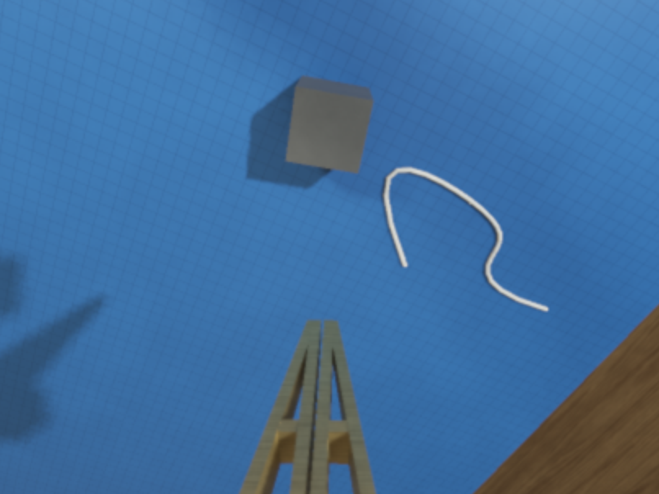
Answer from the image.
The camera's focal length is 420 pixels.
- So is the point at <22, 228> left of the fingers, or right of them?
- With the gripper as reference, the point at <22, 228> sits to the left.
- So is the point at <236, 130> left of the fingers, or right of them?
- With the gripper as reference, the point at <236, 130> sits to the left.
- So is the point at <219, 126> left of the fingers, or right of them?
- With the gripper as reference, the point at <219, 126> sits to the left.
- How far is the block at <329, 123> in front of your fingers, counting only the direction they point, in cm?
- To be level with the block at <329, 123>, the gripper must still advance 18.5 centimetres.
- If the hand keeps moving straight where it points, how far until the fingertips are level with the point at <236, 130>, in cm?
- For the fingertips to be even with the point at <236, 130>, the arm must advance 23.3 centimetres.
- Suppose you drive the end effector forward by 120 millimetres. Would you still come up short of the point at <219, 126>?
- Yes
